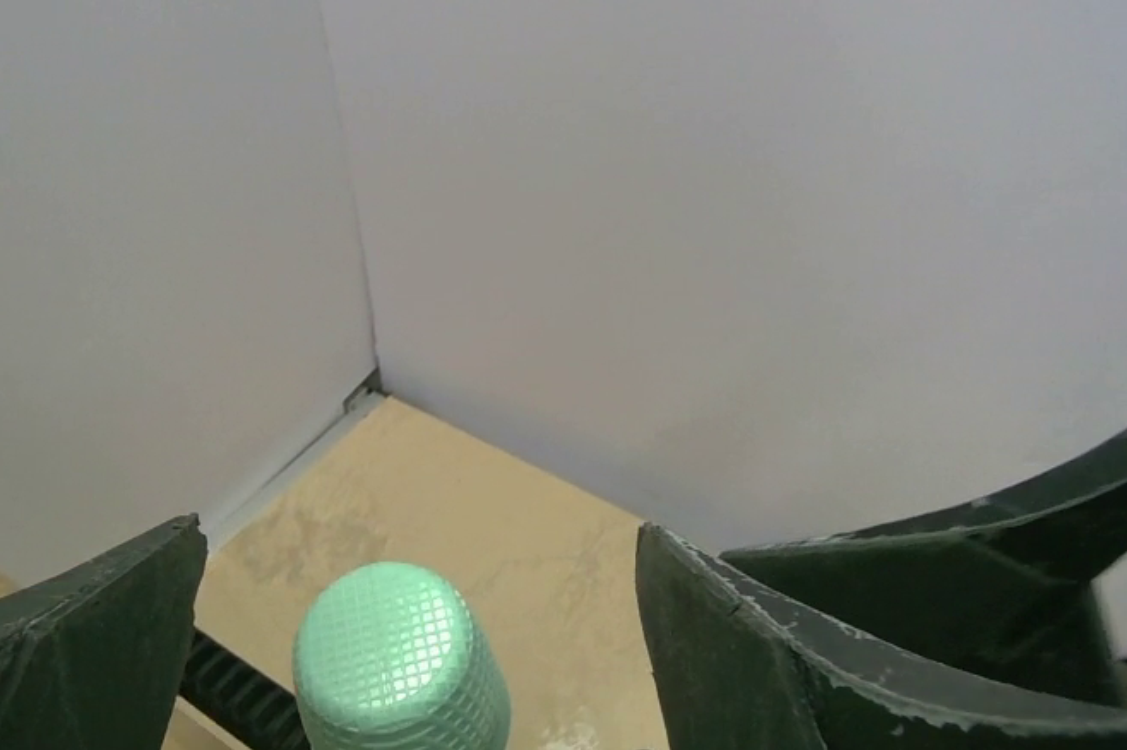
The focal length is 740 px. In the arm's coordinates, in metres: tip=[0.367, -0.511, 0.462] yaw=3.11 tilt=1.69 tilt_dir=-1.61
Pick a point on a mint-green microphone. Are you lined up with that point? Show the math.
Mint-green microphone: pixel (396, 668)
Spot straight below the gripper: (424, 558)
Gap right in the picture ≈ -0.004 m
Gap up in the picture ≈ -0.024 m
Picture right, in the arm's axes = (cos(yaw), sin(yaw)) = (cos(3.11), sin(3.11)) = (-1.000, 0.032)
Picture up, in the arm's axes = (-sin(yaw), cos(yaw)) = (-0.032, -1.000)
Move = gap right · picture right + gap up · picture up = -0.004 · (-1.000, 0.032) + (-0.024) · (-0.032, -1.000) = (0.005, 0.024) m
New position = tip + move = (0.367, -0.511) + (0.005, 0.024) = (0.372, -0.487) m
Distance to move = √(0.005² + 0.024²) = 0.025 m
Lined up (within 0.02 m)? 0.025 ≥ 0.02, so no
